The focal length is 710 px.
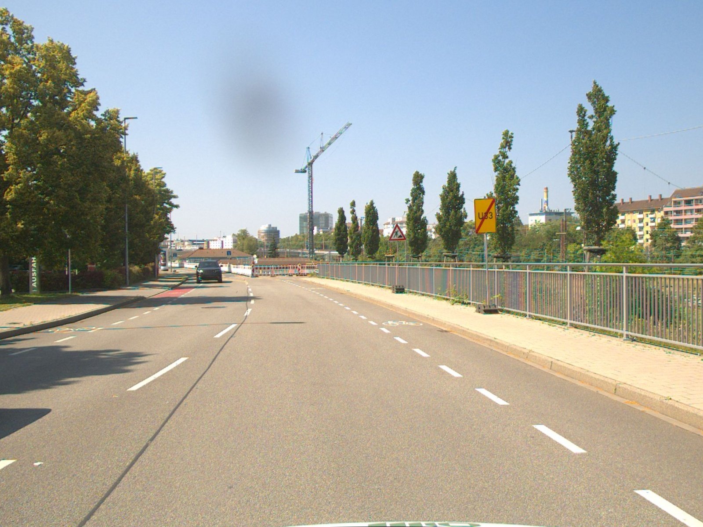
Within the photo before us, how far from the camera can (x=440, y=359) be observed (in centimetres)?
1116

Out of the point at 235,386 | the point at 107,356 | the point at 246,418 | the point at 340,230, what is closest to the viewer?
the point at 246,418

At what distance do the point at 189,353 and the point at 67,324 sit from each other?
27.6ft

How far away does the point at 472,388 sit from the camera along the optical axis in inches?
343

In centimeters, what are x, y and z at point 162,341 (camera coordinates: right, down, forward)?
(-371, 146, 1415)

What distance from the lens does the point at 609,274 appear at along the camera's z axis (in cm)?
1314

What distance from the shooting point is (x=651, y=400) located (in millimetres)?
7588

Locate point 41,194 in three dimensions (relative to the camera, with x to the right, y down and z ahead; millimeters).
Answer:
(-11189, -2384, 26198)

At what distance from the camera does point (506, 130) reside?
915 inches

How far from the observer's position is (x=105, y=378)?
31.8ft

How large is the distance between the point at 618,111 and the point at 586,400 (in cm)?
1050

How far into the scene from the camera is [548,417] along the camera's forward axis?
22.8ft

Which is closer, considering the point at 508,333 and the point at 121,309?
the point at 508,333

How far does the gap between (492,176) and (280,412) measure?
59.2 feet

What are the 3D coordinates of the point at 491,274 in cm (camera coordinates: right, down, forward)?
(406, 30, 2048)

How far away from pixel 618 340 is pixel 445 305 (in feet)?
33.7

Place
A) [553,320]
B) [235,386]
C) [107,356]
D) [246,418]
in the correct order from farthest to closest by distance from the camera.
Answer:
[553,320] > [107,356] > [235,386] > [246,418]

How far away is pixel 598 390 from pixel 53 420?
238 inches

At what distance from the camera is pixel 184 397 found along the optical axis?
8.11 metres

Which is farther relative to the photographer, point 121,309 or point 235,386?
point 121,309

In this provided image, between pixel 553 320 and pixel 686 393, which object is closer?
pixel 686 393

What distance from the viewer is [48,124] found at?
27.3 meters

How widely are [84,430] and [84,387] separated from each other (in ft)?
8.35
